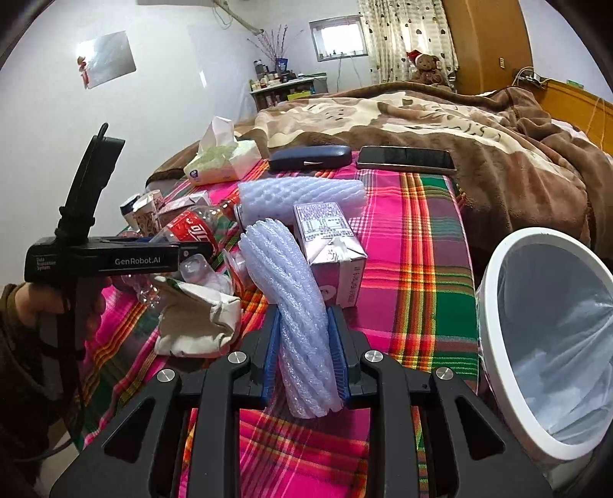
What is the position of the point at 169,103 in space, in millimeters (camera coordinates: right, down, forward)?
(-932, -1076, 1241)

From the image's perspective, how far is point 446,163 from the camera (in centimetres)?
28.9

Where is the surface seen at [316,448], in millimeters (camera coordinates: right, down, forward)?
(9, 109, 99)

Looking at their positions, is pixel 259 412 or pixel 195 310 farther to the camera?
pixel 195 310

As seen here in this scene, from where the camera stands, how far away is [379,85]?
1.123 m

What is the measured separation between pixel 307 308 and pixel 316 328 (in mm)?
11

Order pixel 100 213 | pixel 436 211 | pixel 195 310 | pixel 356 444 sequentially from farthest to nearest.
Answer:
pixel 100 213
pixel 436 211
pixel 195 310
pixel 356 444

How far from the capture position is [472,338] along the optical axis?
0.400 ft

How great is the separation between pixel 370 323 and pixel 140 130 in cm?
165.9

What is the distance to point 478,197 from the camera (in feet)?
1.328

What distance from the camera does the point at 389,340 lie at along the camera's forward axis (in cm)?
14.1

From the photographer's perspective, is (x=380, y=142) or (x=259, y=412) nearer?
(x=259, y=412)

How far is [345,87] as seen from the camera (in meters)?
2.051

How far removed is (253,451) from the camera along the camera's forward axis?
0.334ft

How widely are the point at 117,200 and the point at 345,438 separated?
1.535 m

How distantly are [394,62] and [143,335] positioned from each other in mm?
2697

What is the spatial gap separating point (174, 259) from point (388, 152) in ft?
1.130

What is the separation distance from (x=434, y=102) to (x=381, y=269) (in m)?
1.371

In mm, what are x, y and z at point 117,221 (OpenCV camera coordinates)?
(-1092, -194, 1097)

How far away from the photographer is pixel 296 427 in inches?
4.37

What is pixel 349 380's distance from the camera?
6.7 cm

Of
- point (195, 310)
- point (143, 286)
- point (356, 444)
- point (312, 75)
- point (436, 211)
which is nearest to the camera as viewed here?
point (356, 444)

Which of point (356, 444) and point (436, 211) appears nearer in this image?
point (356, 444)
